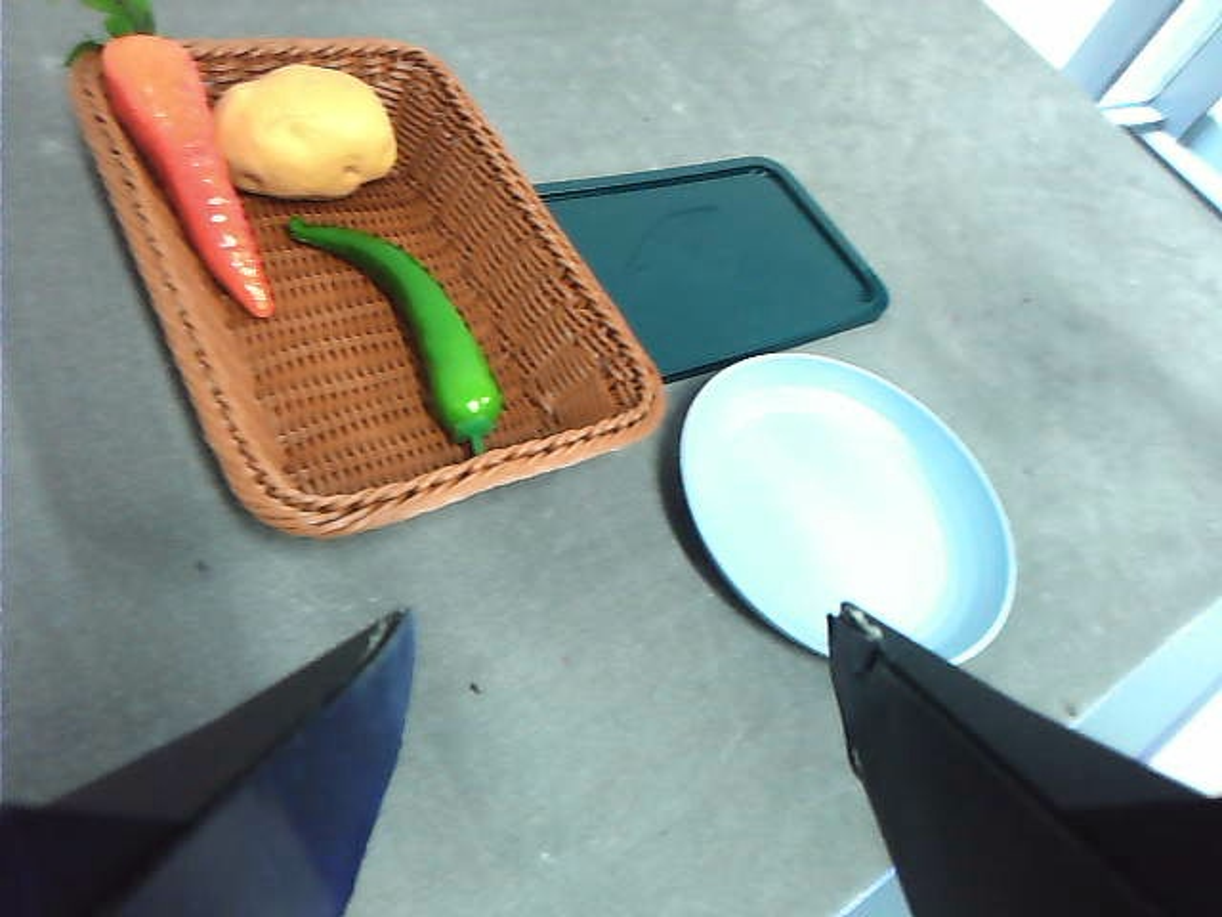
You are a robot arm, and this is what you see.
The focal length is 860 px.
**Question:** If the image centre were the origin and the x-axis pointed left, would the carrot at [188, 161]'s x value be negative or positive?
**Answer:** positive

**Question:** If you numbered the carrot at [188, 161] and the green pepper at [417, 321] from left to right, which would get number 1: the carrot at [188, 161] or the green pepper at [417, 321]?
**Answer:** the carrot

**Question:** To centre the green pepper at [417, 321] in the frame, would a right or left pan of the camera help?
**Answer:** left

**Question:** Scanning the photo from its right edge to its left, does the centre come before or after the potato at [302, 130]?
**Answer:** before

